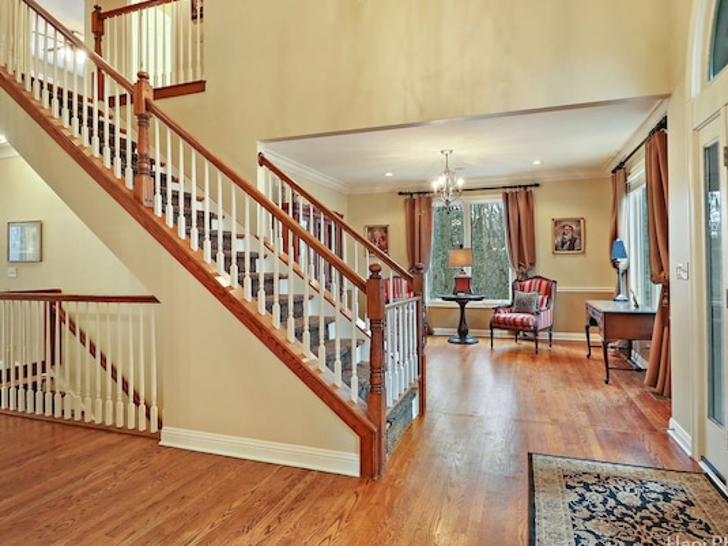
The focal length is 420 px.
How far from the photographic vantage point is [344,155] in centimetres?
538

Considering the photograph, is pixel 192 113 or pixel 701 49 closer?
pixel 701 49

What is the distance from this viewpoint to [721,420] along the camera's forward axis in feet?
7.41

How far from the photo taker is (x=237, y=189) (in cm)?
417

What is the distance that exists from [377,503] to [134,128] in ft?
15.4

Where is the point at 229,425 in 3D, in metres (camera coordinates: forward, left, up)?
(2.84, 0.88, -1.01)

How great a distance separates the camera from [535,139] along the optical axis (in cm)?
466

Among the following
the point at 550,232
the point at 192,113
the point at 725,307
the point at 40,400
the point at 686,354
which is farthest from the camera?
the point at 550,232

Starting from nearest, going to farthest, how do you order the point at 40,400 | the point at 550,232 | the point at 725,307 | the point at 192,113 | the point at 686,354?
the point at 725,307
the point at 686,354
the point at 40,400
the point at 192,113
the point at 550,232

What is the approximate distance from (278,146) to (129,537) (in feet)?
12.4

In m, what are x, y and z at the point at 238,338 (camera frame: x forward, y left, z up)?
(2.78, 0.81, -0.42)

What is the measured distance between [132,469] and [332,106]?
313 centimetres

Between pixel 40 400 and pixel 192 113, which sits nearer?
pixel 40 400

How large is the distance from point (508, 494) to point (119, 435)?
2783 mm

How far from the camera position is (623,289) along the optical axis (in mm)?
5663

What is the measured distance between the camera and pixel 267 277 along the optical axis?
348 centimetres

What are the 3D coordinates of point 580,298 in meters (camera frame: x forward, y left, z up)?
(6.41, -3.46, -0.41)

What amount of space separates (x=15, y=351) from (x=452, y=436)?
151 inches

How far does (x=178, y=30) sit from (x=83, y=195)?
2.63 meters

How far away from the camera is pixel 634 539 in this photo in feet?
5.97

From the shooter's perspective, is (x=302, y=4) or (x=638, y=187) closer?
(x=302, y=4)

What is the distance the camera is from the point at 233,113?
13.7 ft

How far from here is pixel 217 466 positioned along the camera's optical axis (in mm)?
2682
